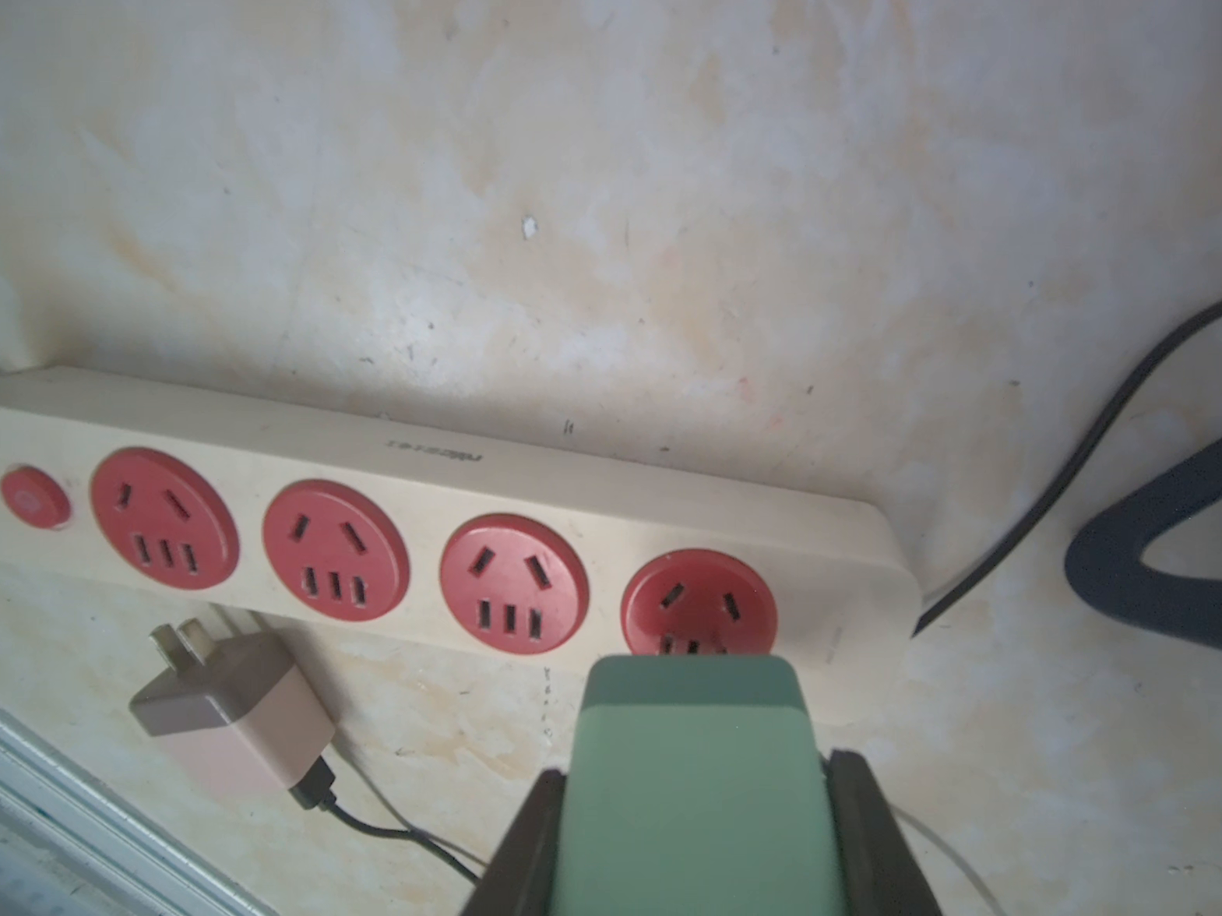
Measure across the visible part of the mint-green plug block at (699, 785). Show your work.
Actual span ≈ 3.8 cm
Edge pixels: (566, 785), (825, 785)
Apparent span = 825 - 566 = 259 px
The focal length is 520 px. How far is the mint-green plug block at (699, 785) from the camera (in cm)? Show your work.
Depth = focal length * actual span / apparent span = 520 * 3.8 / 259 = 7.6 cm
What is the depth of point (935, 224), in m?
0.11
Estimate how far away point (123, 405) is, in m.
0.14
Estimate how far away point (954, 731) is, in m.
0.16
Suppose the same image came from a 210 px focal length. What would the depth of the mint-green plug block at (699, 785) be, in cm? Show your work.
Depth = focal length * actual span / apparent span = 210 * 3.8 / 259 = 3.1 cm
